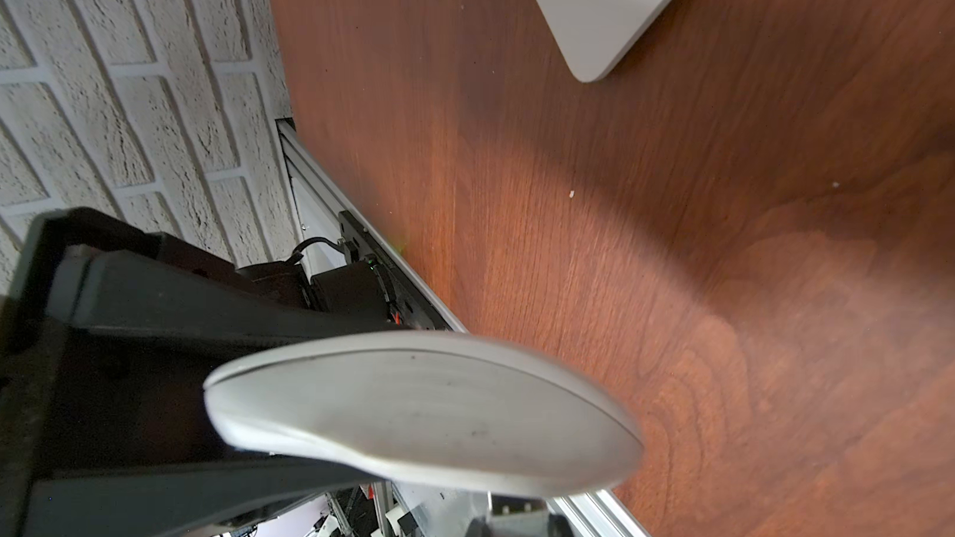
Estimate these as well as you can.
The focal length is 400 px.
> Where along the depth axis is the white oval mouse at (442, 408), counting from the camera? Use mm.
82 millimeters
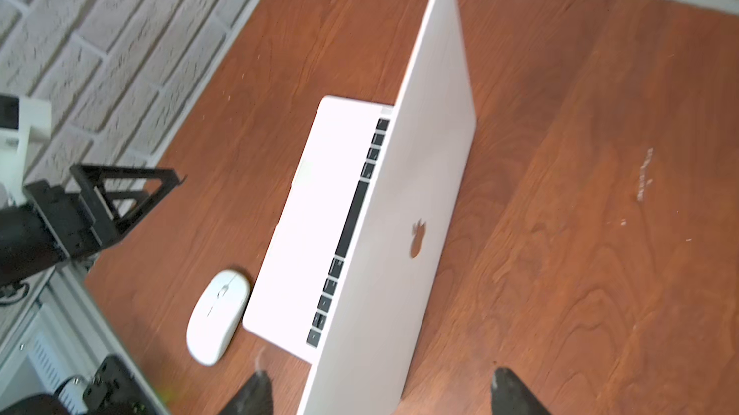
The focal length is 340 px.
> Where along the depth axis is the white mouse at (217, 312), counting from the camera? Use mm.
424 millimeters
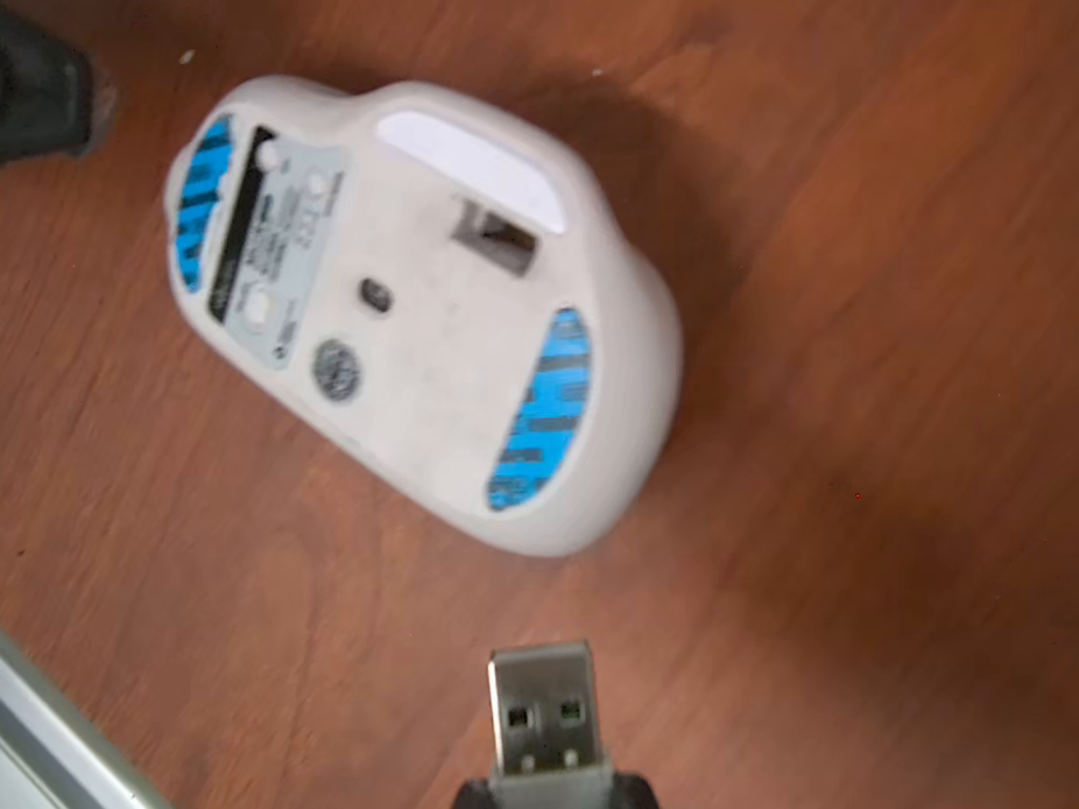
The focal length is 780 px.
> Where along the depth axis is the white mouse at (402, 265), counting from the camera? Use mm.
139 millimeters
